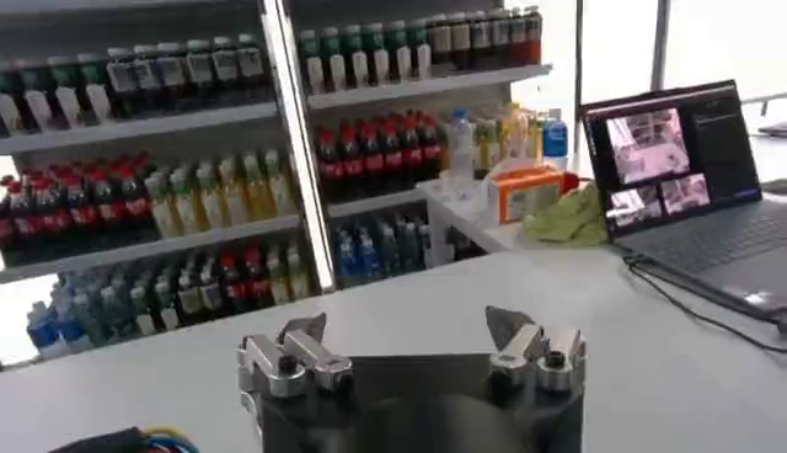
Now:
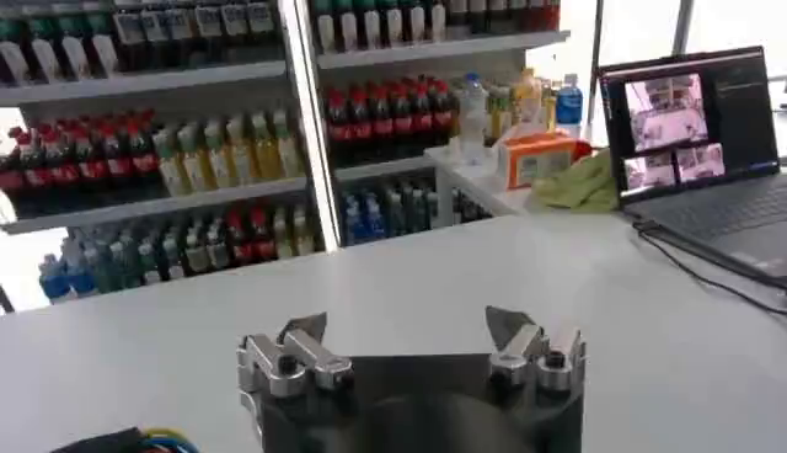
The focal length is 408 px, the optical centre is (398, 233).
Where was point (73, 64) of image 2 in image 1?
[65, 113]
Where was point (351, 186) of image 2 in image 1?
[343, 221]
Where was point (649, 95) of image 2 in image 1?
[631, 130]
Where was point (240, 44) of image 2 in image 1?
[231, 88]
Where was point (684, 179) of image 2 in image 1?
[670, 210]
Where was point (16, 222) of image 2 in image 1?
[5, 271]
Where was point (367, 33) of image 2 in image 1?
[355, 73]
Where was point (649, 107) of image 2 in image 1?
[632, 142]
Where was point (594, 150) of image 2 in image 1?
[582, 182]
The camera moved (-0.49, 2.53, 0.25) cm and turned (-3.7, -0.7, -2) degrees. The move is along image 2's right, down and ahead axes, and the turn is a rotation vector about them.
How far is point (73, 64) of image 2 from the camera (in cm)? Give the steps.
Match in image 1: (65, 113)
Lens distortion: small
With the camera's turn undone = (65, 113) rotated by (3.7, 0.7, 2) degrees = (71, 73)
Disparity in y = 73 - 64 = 9 px, too small to triangulate
Depth: about 112.1 cm
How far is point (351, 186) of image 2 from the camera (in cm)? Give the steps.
Match in image 1: (343, 221)
Lens distortion: small
With the camera's turn undone = (343, 221) rotated by (3.7, 0.7, 2) degrees = (349, 193)
Disparity in y = 193 - 186 = 7 px, too small to triangulate
Depth: about 159.8 cm
